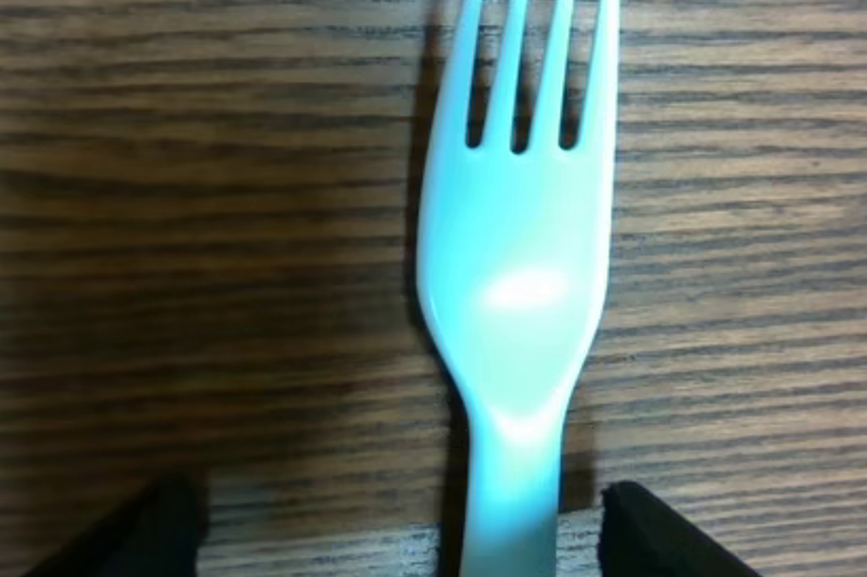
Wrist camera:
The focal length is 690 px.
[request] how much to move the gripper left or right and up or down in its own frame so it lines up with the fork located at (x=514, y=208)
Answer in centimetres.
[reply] right by 1.5 cm, up by 4.0 cm
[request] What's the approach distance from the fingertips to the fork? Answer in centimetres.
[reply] 0.9 cm
